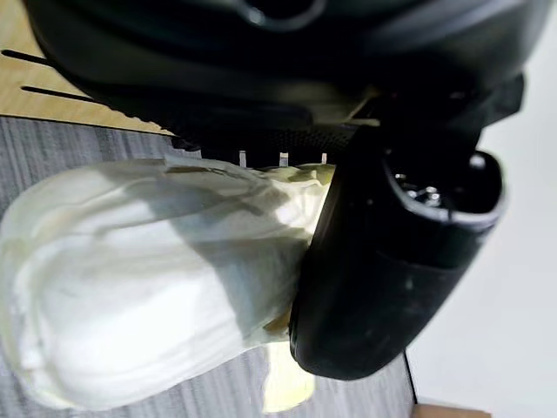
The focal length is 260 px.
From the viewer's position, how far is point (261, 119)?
0.06m

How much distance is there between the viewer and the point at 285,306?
0.07 metres

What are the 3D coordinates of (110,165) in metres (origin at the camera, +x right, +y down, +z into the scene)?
(-0.056, -0.017, 0.082)

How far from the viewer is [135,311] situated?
0.07 m

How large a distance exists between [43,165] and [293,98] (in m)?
0.78

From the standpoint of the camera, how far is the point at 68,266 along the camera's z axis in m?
0.07

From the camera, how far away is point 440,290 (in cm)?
5.5

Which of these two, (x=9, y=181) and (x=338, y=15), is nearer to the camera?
(x=338, y=15)

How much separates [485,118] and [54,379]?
11.4 centimetres

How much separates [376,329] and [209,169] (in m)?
0.06

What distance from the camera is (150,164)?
0.260 ft

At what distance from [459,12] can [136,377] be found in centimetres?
10.6

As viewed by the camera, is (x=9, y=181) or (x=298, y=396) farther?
(x=9, y=181)

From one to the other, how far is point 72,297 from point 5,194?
0.70 metres

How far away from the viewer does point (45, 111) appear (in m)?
0.51

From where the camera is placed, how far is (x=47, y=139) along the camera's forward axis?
0.60 metres

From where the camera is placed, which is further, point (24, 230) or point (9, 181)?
point (9, 181)

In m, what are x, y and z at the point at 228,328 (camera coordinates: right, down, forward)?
(-0.017, 0.029, 0.070)

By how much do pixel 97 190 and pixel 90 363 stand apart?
1.86 inches

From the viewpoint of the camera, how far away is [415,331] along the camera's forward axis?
0.06 metres

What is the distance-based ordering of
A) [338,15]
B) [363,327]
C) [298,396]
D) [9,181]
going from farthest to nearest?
[9,181]
[298,396]
[363,327]
[338,15]

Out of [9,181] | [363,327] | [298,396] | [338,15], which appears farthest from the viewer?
[9,181]

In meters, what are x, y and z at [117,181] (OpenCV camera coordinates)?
(-0.052, -0.011, 0.079)
